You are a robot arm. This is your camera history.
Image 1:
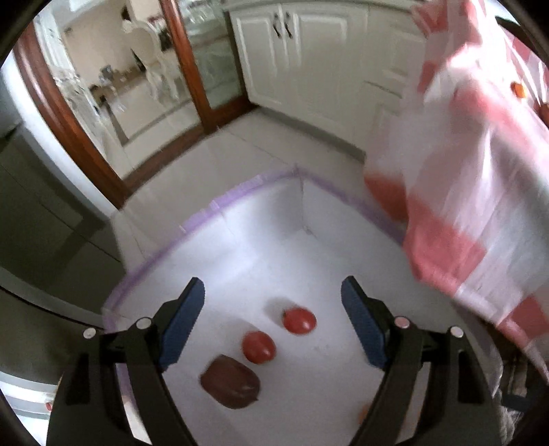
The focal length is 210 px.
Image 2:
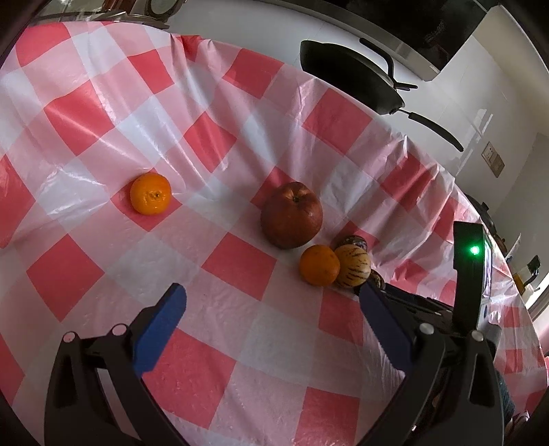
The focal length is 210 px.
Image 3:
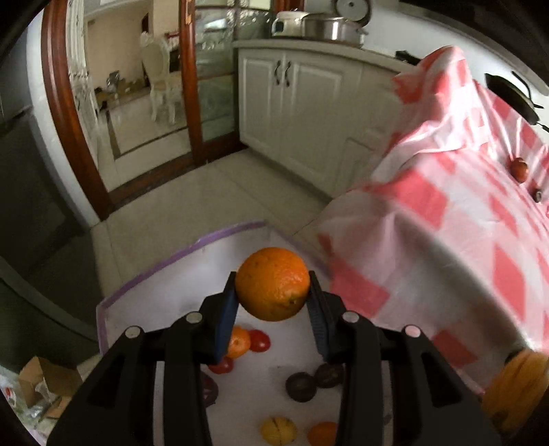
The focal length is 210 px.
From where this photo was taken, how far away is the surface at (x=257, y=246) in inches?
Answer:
11.4 in
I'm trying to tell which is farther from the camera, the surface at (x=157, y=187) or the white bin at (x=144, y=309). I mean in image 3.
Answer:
the surface at (x=157, y=187)
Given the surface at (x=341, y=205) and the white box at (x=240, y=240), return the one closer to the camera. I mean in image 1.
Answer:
the surface at (x=341, y=205)
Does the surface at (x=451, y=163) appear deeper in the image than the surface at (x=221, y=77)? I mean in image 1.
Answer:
no
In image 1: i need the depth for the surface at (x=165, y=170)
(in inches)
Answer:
45.1 in
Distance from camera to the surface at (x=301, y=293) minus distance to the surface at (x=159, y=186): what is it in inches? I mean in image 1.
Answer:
-32.7 in
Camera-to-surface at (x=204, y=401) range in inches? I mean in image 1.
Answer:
6.9 in
